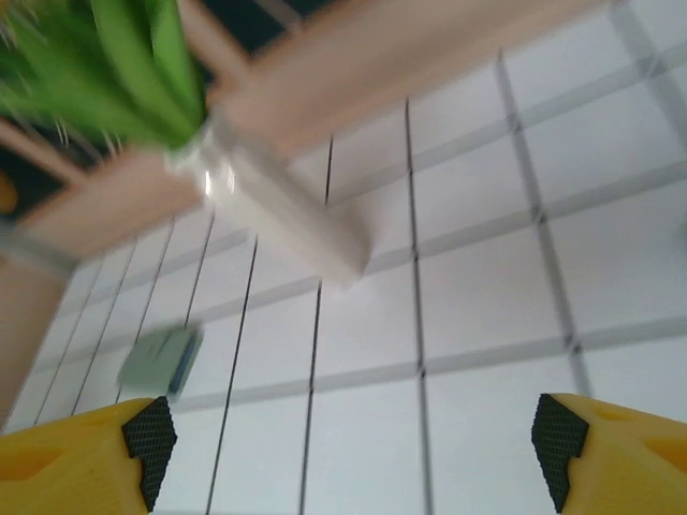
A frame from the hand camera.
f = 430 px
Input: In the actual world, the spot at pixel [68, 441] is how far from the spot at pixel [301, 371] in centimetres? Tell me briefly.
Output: Looks like 30.2 centimetres.
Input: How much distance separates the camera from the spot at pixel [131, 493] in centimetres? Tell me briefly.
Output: Close to 7.9 centimetres.
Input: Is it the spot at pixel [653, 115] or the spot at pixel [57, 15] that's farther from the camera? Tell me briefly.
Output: Looks like the spot at pixel [653, 115].
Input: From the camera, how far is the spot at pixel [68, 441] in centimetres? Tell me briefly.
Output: The depth is 7.1 centimetres.
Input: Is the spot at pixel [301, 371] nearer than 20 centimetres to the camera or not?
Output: no
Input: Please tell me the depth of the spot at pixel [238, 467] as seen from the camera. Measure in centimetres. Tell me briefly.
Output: About 35.6 centimetres.
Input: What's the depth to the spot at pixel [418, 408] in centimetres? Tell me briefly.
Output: Its depth is about 29.2 centimetres.
